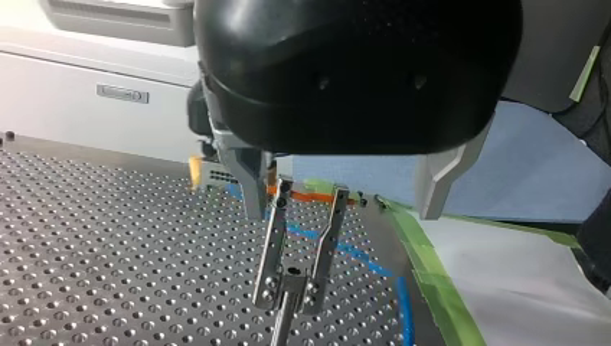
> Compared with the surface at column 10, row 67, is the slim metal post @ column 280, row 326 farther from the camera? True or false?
False.
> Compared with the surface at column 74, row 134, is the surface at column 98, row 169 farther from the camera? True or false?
False.
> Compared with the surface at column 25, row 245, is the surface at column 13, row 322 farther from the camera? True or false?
False.
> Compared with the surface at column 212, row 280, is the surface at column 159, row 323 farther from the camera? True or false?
False.
